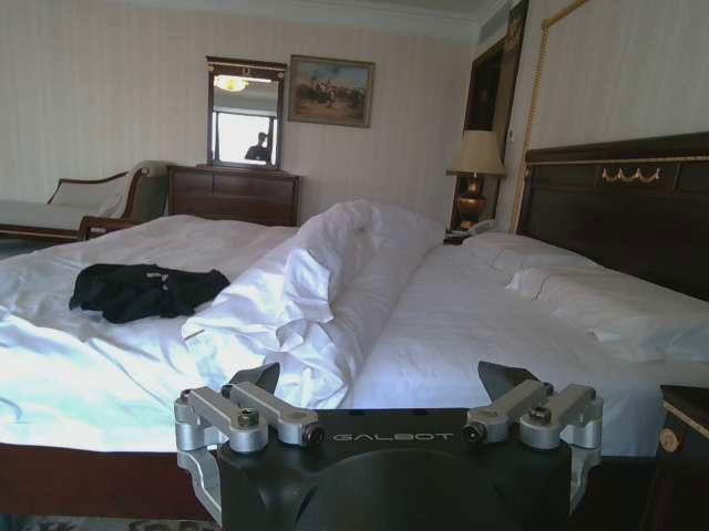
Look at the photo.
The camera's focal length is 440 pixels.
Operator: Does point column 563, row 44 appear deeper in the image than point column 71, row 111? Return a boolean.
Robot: False
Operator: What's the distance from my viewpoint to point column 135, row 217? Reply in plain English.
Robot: From where the picture was taken, point column 135, row 217 is about 3.72 metres away.
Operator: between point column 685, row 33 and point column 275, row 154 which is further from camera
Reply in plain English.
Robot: Seen from the camera, of point column 685, row 33 and point column 275, row 154 the further one is point column 275, row 154.
